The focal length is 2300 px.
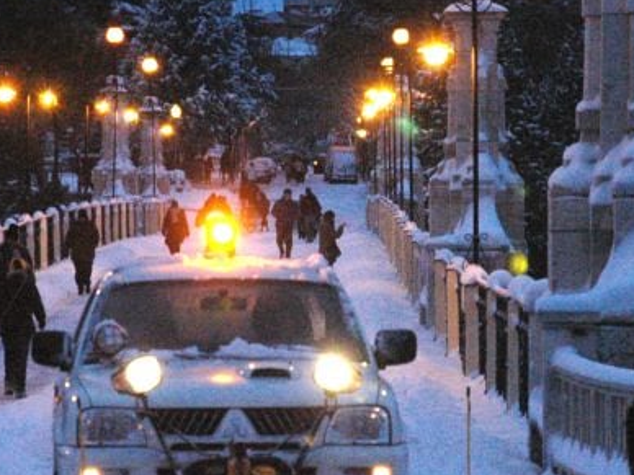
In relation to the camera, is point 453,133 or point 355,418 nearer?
point 355,418

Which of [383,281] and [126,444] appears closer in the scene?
[126,444]

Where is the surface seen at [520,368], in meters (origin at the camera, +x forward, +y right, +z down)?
(21.94, 1.95, 1.25)

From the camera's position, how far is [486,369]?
2509 centimetres

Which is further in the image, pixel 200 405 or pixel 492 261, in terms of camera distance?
pixel 492 261

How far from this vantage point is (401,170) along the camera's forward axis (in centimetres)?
6989

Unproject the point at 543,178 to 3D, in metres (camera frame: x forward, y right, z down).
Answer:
(72.05, 7.10, -1.84)

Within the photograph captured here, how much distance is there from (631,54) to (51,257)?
3249cm

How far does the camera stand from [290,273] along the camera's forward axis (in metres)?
13.7

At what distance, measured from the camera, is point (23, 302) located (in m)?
24.7

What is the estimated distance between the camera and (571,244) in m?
21.2

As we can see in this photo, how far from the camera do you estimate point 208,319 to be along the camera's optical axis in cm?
1334

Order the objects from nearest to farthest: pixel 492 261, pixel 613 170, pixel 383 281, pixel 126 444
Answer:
pixel 126 444
pixel 613 170
pixel 492 261
pixel 383 281

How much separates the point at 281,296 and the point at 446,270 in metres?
17.8

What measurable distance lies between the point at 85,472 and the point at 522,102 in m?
68.8

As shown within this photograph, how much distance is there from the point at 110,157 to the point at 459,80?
105 feet

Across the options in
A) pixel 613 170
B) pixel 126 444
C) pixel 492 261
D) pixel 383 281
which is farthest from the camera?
pixel 383 281

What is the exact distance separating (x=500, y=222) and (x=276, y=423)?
30061mm

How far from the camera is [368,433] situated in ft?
39.9

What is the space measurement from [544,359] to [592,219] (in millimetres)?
1422

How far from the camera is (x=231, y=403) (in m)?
12.0

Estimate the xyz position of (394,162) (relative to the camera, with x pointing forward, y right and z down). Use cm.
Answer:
(7634, 258, -250)

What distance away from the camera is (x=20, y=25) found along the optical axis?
77.7 m
